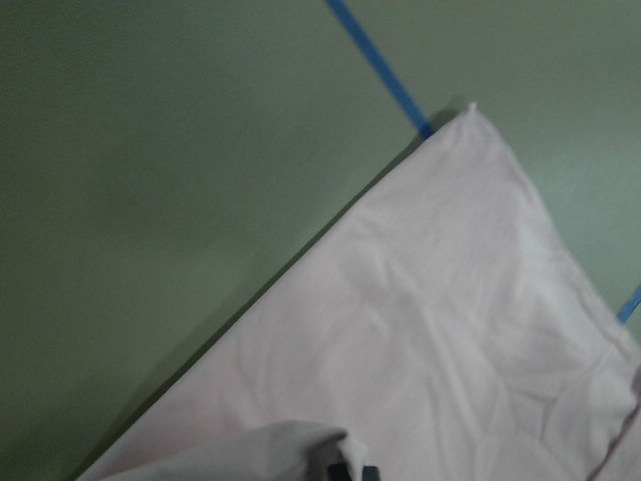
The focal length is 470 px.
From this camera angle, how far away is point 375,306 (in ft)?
0.921

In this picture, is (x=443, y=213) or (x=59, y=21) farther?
(x=443, y=213)

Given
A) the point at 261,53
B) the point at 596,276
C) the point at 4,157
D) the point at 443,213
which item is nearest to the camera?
the point at 4,157

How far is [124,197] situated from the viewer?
0.243 meters

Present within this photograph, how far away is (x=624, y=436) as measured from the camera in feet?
1.083

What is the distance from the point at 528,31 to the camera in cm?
33.2

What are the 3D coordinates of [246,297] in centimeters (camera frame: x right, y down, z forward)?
(-4.1, 3.0, 25.9)

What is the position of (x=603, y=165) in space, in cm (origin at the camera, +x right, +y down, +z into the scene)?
(20.9, -5.7, 34.4)

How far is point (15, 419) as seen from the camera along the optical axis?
0.222 metres

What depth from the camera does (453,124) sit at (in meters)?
0.303

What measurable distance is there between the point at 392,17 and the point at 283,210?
0.480 feet

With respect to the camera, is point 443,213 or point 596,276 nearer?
point 443,213

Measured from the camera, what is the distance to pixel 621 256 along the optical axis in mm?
344

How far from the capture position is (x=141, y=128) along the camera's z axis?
0.248 m

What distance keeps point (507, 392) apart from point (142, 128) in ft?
0.899

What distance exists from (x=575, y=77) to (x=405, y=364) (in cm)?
24.6

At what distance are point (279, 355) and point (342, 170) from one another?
0.114 meters

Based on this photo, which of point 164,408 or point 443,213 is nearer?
point 164,408

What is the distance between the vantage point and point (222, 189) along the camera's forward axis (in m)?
0.259

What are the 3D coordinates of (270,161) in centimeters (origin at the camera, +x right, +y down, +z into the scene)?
(-2.9, -4.7, 26.8)

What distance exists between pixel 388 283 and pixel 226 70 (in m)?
0.155

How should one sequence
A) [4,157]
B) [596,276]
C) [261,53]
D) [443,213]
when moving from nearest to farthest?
1. [4,157]
2. [261,53]
3. [443,213]
4. [596,276]

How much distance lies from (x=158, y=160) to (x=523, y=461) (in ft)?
0.964
